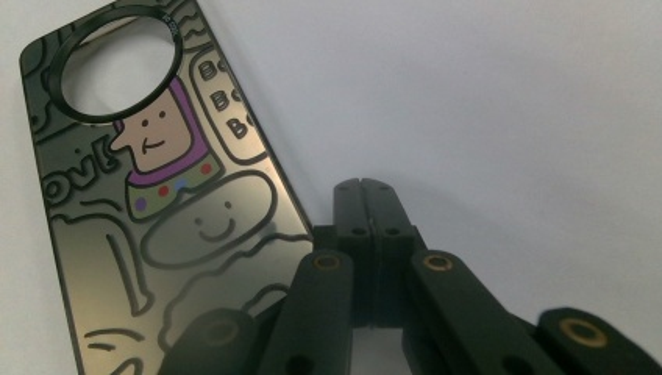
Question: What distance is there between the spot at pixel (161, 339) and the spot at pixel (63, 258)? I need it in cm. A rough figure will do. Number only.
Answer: 4

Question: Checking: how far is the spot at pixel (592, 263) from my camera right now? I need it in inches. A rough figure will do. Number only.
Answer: 5

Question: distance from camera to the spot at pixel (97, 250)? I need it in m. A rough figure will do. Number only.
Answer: 0.10

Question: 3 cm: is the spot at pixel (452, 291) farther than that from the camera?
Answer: yes

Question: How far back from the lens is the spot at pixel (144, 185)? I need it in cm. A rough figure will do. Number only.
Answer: 11

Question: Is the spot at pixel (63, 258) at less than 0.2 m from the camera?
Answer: yes

